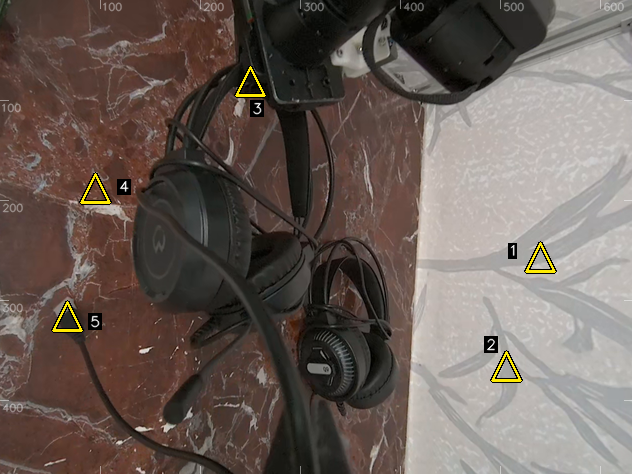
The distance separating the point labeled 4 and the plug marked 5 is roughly 0.12 m.
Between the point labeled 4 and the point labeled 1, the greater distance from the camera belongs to the point labeled 1.
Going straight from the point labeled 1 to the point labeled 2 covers 0.19 m.
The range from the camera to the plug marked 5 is 0.31 m.
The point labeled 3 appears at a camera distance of 0.26 m.
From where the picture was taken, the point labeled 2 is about 0.63 m away.
